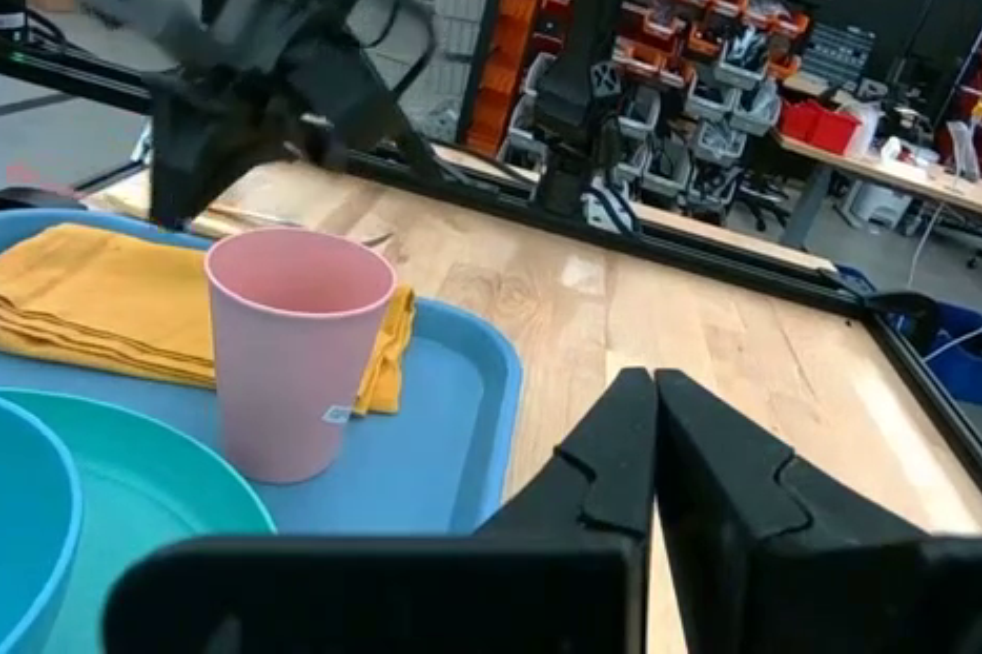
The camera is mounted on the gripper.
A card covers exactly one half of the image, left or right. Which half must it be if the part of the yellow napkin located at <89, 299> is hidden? Left.
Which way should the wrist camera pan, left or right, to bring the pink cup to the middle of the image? Left.
